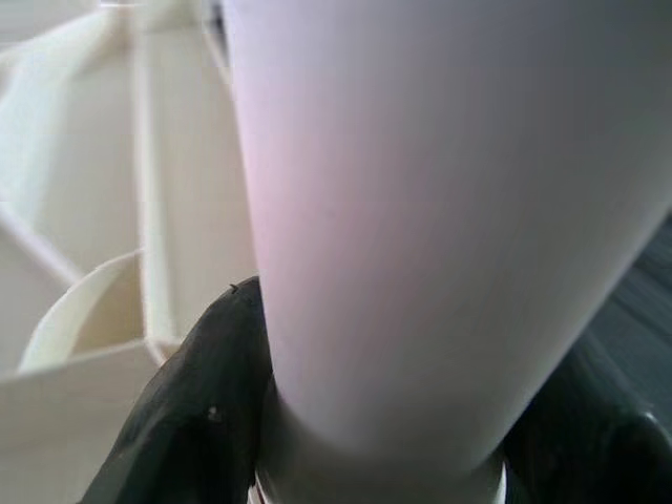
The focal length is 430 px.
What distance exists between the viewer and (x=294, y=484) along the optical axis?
6.6 centimetres

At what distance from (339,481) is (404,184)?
0.044 m

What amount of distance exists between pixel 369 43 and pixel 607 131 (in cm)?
2.7

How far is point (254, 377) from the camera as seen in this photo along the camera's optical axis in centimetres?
6.2

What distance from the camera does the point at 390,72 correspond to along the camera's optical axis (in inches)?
1.77

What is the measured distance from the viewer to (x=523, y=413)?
0.198ft

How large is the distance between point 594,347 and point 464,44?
4.7 centimetres

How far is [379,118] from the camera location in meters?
0.047

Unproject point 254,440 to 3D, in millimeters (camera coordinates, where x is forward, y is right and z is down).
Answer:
(65, -12, 30)

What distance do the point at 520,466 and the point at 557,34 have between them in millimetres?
58

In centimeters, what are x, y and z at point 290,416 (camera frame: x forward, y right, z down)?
(6.2, -0.7, 2.5)

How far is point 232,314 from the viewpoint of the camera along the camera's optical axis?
0.066m

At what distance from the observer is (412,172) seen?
0.158ft

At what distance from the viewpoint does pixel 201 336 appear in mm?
64

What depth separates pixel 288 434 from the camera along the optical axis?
6.3 centimetres

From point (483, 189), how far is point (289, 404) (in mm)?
40

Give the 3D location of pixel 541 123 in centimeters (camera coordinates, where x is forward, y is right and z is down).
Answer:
(4.5, 2.2, -1.3)
